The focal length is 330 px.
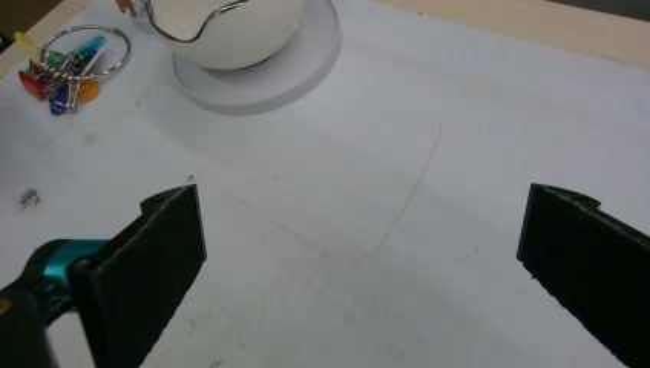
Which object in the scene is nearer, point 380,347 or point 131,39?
point 380,347

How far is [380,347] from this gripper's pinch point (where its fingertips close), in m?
0.134

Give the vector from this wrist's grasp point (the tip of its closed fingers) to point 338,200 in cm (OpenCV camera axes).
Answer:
(0.1, 0.6, 13.8)

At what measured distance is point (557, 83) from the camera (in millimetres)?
261

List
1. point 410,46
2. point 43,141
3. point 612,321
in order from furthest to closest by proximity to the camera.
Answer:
point 43,141
point 410,46
point 612,321

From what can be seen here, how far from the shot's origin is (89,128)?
32.5 cm

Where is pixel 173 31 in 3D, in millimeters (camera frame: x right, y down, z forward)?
(-131, -132, 288)

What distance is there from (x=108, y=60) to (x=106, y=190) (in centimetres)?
16.8

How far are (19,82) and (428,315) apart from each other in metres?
0.485

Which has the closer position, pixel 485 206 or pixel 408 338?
pixel 408 338

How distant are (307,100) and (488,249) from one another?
18.6 centimetres

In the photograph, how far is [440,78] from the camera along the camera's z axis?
281 mm

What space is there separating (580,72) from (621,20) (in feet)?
0.265

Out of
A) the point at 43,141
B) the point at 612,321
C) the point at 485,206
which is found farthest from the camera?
the point at 43,141

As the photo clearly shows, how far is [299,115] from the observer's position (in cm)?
28.9

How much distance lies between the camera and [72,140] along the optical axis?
0.322 metres

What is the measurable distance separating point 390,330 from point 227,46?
0.751 feet

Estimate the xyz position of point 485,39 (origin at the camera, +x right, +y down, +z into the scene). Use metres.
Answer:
(0.141, -0.127, 0.292)

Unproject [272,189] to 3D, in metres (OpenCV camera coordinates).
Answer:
(-0.041, 0.005, 0.263)

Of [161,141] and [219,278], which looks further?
[161,141]

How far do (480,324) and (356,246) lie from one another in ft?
0.294

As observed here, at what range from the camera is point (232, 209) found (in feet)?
0.857

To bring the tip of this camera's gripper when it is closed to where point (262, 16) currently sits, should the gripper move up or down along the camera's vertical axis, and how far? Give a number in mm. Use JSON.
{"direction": "up", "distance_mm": 128}

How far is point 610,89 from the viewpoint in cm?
25.2

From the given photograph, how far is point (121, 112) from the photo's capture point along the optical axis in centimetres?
32.7

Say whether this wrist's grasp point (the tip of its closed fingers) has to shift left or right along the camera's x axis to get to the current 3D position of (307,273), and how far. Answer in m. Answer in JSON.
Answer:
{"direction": "left", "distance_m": 0.021}

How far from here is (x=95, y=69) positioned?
35.9 centimetres
